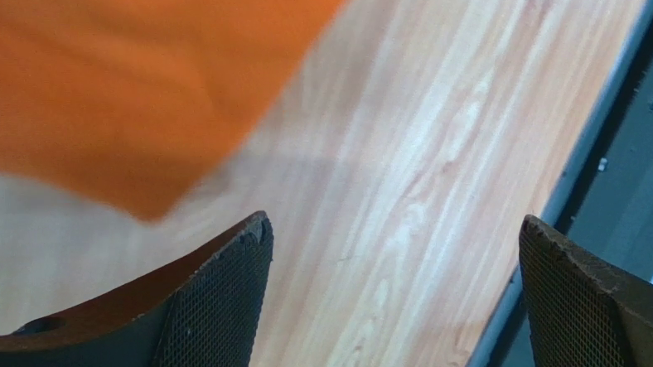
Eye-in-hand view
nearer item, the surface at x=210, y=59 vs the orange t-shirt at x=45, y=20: The orange t-shirt at x=45, y=20
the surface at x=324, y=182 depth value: 18.2 cm
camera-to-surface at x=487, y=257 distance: 24.8 cm
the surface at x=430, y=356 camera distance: 26.3 cm
